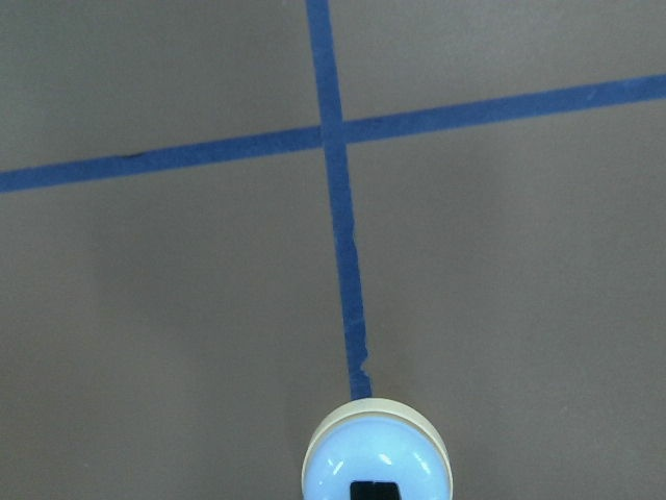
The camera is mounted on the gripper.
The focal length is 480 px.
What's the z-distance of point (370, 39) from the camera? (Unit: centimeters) ~20 centimeters.
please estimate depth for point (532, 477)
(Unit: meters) ~0.20 meters.
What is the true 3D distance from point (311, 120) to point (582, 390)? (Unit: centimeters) ~16 centimeters.
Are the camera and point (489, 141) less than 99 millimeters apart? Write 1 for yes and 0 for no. 0
